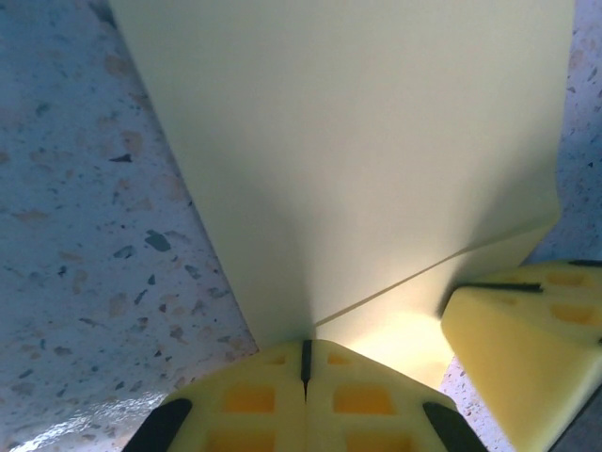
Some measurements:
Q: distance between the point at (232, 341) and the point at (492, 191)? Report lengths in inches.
3.0 in

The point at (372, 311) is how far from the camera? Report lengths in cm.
9.7 cm

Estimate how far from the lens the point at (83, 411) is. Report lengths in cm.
7.5 cm

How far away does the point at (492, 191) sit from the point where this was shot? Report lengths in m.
0.097 m

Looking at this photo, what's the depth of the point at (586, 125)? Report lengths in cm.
10.2 cm

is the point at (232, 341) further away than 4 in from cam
no

